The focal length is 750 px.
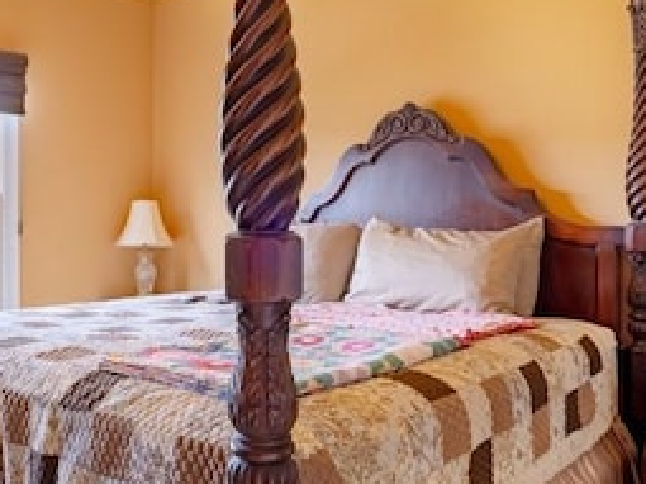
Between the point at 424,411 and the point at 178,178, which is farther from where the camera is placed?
the point at 178,178

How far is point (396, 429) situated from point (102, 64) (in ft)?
11.5

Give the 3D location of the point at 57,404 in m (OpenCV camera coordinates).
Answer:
(-0.61, 0.37, 1.65)

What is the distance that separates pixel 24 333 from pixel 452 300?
61.6 inches

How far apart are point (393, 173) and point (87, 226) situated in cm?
193

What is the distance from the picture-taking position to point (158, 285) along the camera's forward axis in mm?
4792

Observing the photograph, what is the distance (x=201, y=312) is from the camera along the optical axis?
112 inches

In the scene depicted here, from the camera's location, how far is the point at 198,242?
4.58m

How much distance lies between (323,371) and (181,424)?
39cm

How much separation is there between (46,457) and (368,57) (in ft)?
8.86

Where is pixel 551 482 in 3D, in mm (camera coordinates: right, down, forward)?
(669, 722, 2386)

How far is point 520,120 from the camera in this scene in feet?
11.0

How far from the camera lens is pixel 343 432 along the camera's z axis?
1.47 meters

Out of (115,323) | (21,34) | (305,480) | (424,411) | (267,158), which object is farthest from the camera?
(21,34)

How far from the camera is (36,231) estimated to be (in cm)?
407

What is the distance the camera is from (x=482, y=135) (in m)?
3.43

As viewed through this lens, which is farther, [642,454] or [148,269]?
[148,269]

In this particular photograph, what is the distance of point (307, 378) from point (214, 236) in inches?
116

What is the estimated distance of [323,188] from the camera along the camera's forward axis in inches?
150

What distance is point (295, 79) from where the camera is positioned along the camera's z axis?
114 centimetres

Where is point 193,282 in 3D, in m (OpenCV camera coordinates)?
(-0.82, 0.25, 4.60)

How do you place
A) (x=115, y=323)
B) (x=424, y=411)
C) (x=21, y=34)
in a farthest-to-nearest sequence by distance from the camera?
(x=21, y=34)
(x=115, y=323)
(x=424, y=411)

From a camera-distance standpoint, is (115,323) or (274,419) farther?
(115,323)
